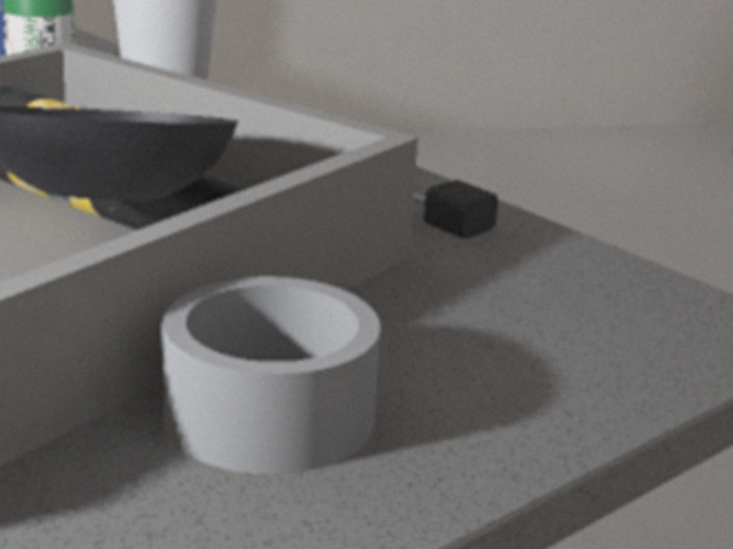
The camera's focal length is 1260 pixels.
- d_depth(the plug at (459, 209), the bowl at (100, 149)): 6.6 in
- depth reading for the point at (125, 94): 33.1 in
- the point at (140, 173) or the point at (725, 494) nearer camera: The point at (140, 173)
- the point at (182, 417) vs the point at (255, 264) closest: The point at (182, 417)
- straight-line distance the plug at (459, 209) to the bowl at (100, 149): 9.9 in
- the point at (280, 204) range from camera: 25.0 in
